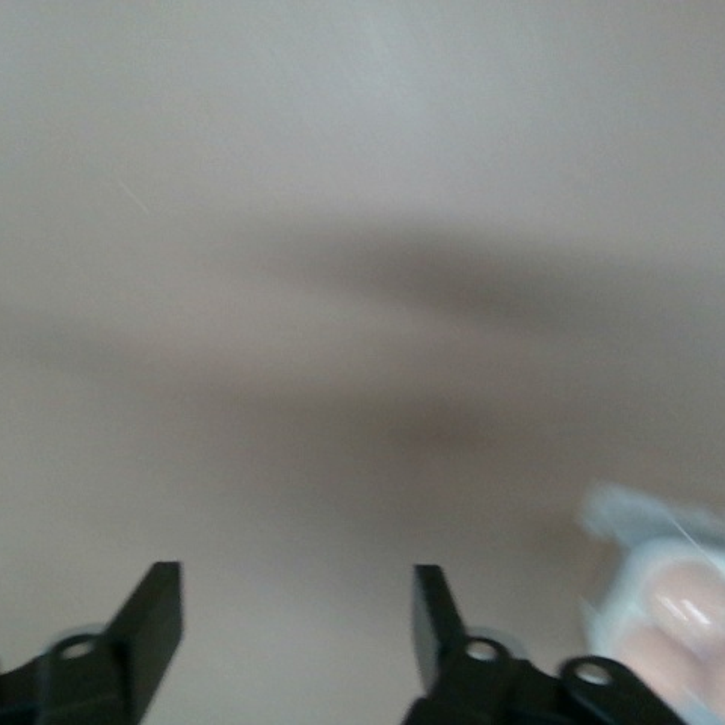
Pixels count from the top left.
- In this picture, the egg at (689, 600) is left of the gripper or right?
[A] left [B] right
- B
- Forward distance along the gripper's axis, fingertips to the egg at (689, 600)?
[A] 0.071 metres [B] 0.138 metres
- B
